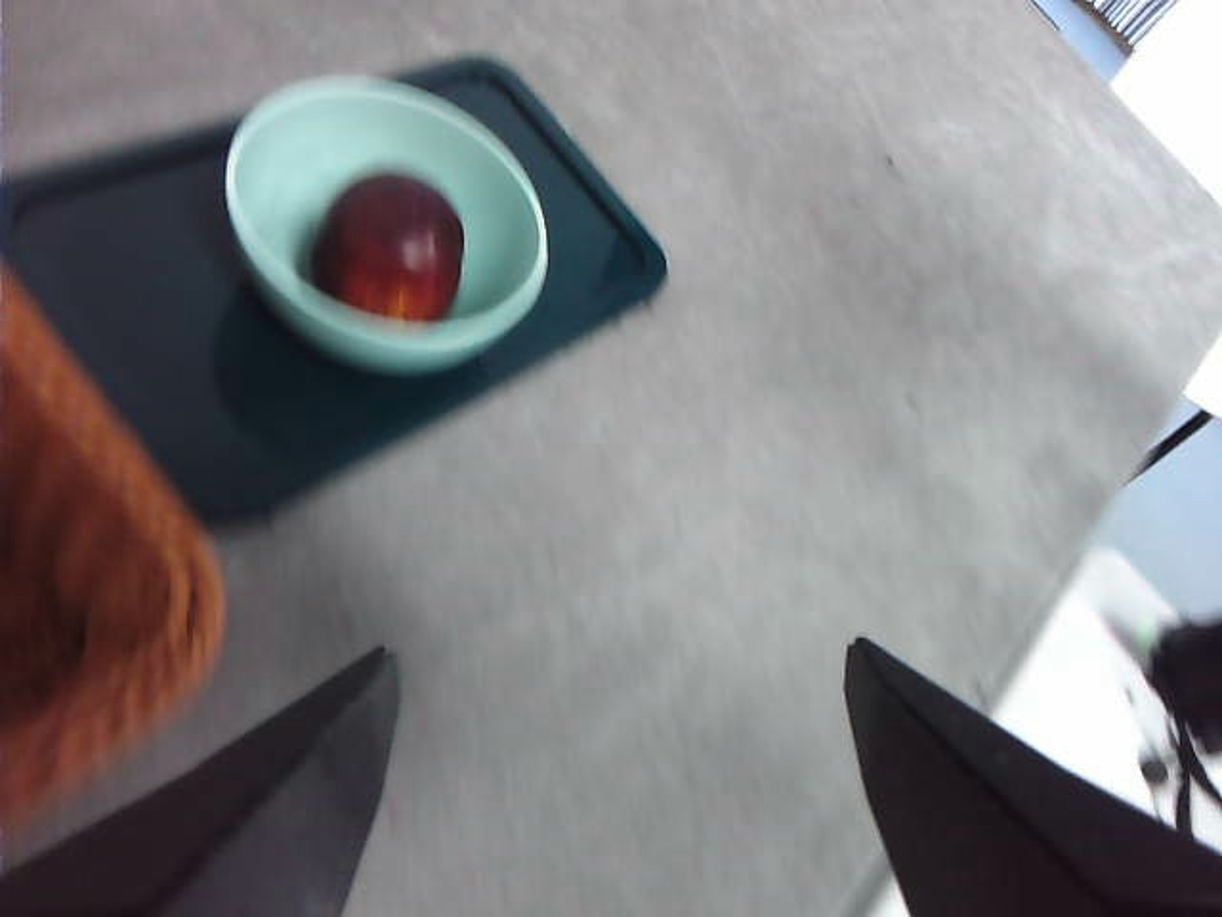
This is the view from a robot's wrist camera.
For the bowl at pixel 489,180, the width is 125mm.
